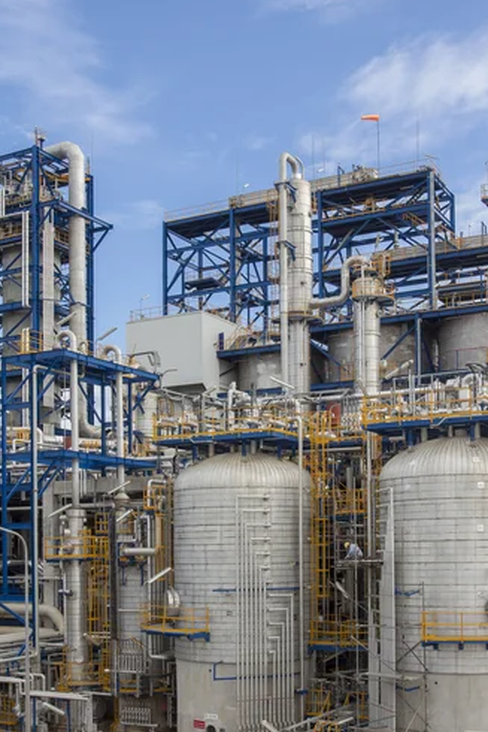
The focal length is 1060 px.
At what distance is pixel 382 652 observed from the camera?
34661mm

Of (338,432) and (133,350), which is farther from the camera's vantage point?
(133,350)

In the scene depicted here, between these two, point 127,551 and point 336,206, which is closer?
point 127,551

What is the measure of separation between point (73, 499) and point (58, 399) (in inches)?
950

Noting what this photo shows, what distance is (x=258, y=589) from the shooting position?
122 ft

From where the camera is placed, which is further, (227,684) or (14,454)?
(14,454)

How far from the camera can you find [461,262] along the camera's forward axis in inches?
2902

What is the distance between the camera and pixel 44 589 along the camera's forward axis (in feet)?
148

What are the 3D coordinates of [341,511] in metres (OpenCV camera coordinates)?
(3.55, 5.32, 38.97)

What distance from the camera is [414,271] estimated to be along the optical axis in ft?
246

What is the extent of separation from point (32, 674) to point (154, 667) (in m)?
4.62

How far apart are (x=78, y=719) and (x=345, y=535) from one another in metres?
12.2

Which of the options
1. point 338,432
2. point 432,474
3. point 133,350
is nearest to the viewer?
point 432,474

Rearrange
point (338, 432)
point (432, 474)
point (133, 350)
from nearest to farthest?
point (432, 474) → point (338, 432) → point (133, 350)

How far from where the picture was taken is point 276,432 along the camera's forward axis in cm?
3802

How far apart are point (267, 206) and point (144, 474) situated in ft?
88.4

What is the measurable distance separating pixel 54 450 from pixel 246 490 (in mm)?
10609

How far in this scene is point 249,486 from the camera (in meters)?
37.6

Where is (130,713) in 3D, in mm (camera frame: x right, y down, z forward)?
(-4364, 13351, 41205)

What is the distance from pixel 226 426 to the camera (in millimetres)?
39150

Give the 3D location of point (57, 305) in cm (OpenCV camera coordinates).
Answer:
(-1206, -391, 6870)

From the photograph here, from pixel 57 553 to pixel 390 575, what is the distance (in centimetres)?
1589

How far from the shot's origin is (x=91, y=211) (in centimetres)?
7194
